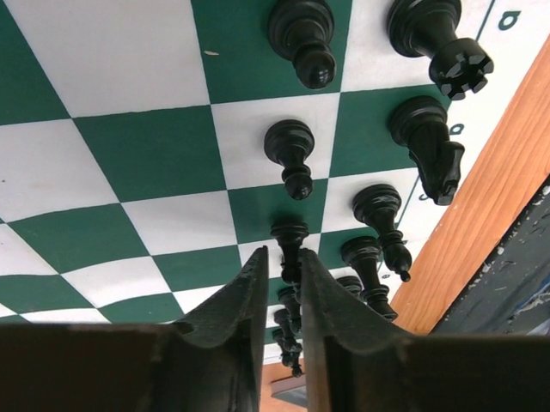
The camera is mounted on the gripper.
Does the ray from the fingers go within 0.03 m of the board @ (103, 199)? no
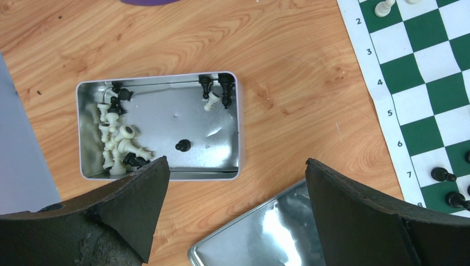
Does the ray from the fingers go within 0.038 m of the white pawn @ (214, 98)? no
